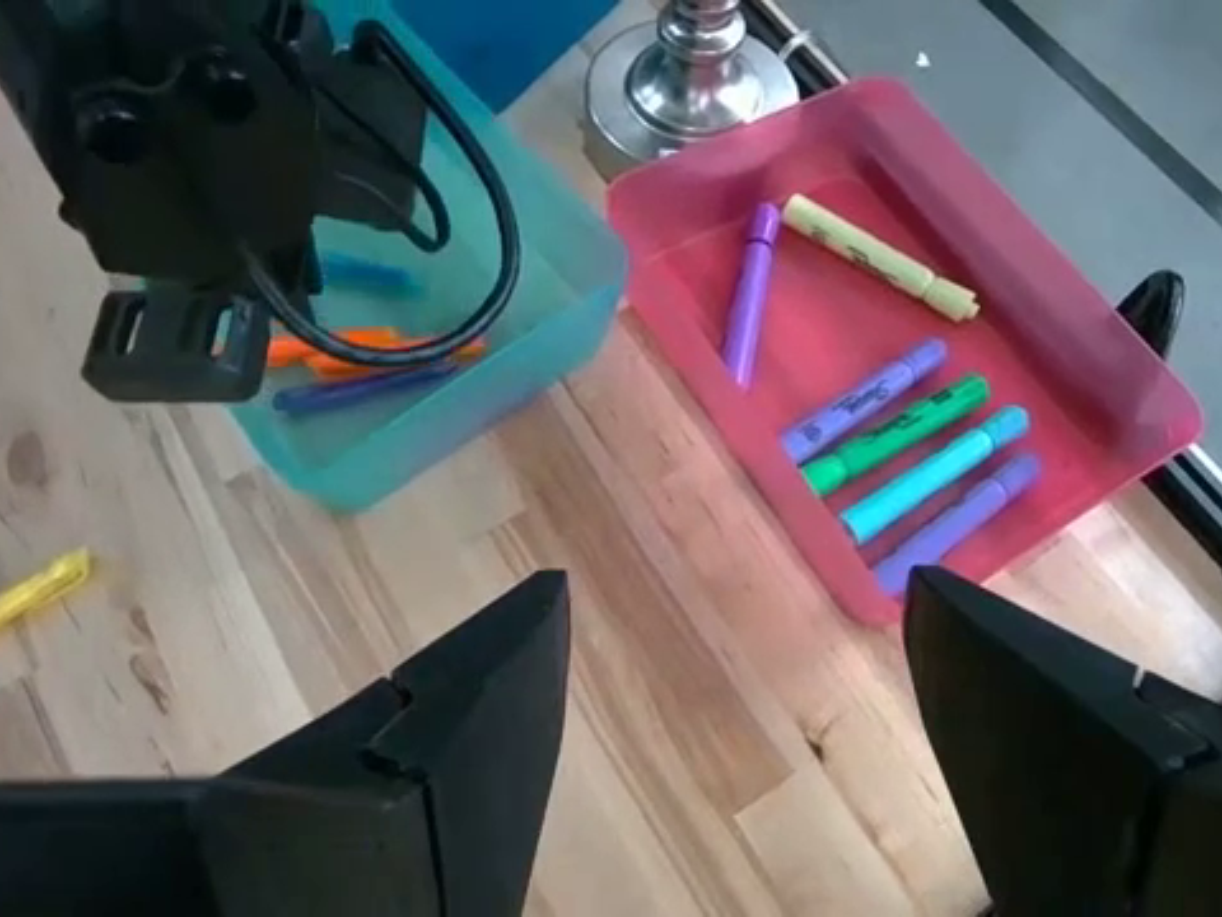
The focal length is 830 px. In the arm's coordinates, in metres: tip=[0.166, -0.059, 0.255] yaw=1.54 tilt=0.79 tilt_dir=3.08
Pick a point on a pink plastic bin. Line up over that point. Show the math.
Pink plastic bin: at (854, 151)
Going straight down, the gripper lands at: (672, 765)
Error right in the picture ≈ 0.106 m
Error up in the picture ≈ 0.337 m
Picture right, in the arm's axes = (cos(yaw), sin(yaw)) = (cos(1.54), sin(1.54)) = (0.031, 1.000)
Picture up, in the arm's axes = (-sin(yaw), cos(yaw)) = (-1.000, 0.031)
Move = error right × picture right + error up × picture up = 0.106 × (0.031, 1.000) + 0.337 × (-1.000, 0.031) = (-0.334, 0.116) m
Target = tip + move = (0.166, -0.059) + (-0.334, 0.116) = (-0.168, 0.057) m
Distance to move = √((-0.334)² + 0.116²) = 0.354 m
Lined up to begin with (within 0.02 m)? 0.354 ≥ 0.02, so no
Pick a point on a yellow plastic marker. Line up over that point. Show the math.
Yellow plastic marker: at (810, 217)
Going straight down, the gripper lands at: (672, 765)
Error right in the picture ≈ 0.077 m
Error up in the picture ≈ 0.289 m
Picture right, in the arm's axes = (cos(yaw), sin(yaw)) = (cos(1.54), sin(1.54)) = (0.031, 1.000)
Picture up, in the arm's axes = (-sin(yaw), cos(yaw)) = (-1.000, 0.031)
Move = error right × picture right + error up × picture up = 0.077 × (0.031, 1.000) + 0.289 × (-1.000, 0.031) = (-0.287, 0.086) m
Target = tip + move = (0.166, -0.059) + (-0.287, 0.086) = (-0.121, 0.027) m
Distance to move = √((-0.287)² + 0.086²) = 0.300 m
Lined up to begin with (within 0.02 m)? 0.300 ≥ 0.02, so no
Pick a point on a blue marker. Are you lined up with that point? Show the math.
Blue marker: at (884, 508)
Going straight down, the gripper lands at: (672, 765)
Error right in the picture ≈ 0.102 m
Error up in the picture ≈ 0.115 m
Picture right, in the arm's axes = (cos(yaw), sin(yaw)) = (cos(1.54), sin(1.54)) = (0.031, 1.000)
Picture up, in the arm's axes = (-sin(yaw), cos(yaw)) = (-1.000, 0.031)
Move = error right × picture right + error up × picture up = 0.102 × (0.031, 1.000) + 0.115 × (-1.000, 0.031) = (-0.112, 0.106) m
Target = tip + move = (0.166, -0.059) + (-0.112, 0.106) = (0.054, 0.047) m
Distance to move = √((-0.112)² + 0.106²) = 0.154 m
Lined up (within 0.02 m)? 0.154 ≥ 0.02, so no
